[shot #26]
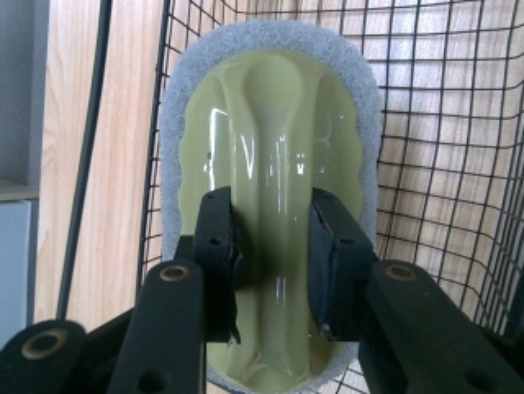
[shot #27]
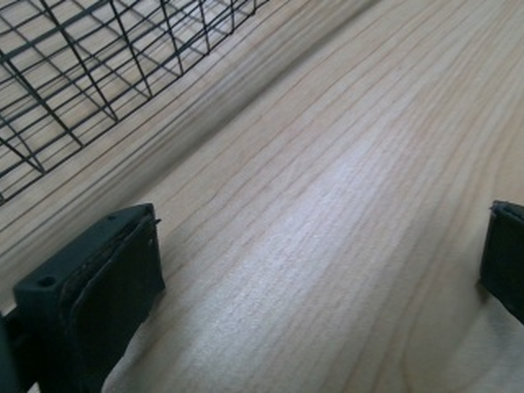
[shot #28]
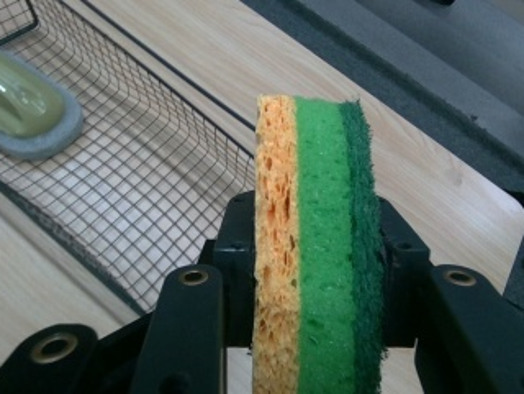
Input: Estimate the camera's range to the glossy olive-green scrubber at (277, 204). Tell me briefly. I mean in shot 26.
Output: Around 9.1 centimeters.
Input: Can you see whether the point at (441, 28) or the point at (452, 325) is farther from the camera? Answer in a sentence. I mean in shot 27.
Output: I think the point at (441, 28).
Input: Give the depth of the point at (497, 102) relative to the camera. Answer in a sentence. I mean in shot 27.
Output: That's 12.4 centimeters.
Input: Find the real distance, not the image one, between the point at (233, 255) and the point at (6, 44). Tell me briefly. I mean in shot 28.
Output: About 43.3 centimeters apart.
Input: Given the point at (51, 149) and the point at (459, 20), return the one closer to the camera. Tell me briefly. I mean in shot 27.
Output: Closer: the point at (51, 149)
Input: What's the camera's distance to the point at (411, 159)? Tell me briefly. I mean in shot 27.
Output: Estimated at 11.5 centimeters.
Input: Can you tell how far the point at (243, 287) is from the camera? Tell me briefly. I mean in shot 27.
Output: Somewhere near 10.0 centimeters.
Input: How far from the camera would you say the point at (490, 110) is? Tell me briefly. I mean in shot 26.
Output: Somewhere near 17.1 centimeters.
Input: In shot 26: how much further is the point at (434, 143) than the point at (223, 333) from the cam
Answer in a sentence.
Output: The gap is 10.2 centimeters.
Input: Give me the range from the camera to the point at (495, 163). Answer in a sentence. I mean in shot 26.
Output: It's about 17.1 centimeters away.
